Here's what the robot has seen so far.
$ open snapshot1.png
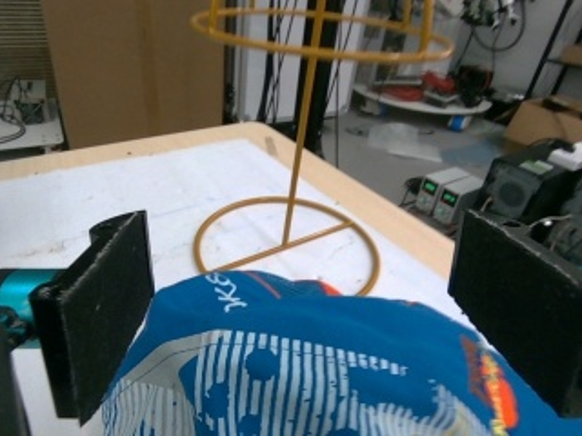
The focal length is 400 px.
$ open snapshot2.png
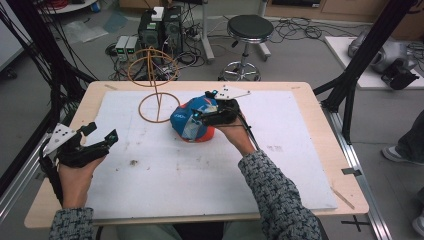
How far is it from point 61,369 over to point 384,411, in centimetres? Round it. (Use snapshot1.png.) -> 11 centimetres
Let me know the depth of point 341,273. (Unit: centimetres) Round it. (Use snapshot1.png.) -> 33 centimetres
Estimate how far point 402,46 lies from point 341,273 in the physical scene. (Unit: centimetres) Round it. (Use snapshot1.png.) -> 289 centimetres
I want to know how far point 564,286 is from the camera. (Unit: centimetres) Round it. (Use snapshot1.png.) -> 7 centimetres
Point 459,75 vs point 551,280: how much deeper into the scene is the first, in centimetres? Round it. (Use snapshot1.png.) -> 287 centimetres
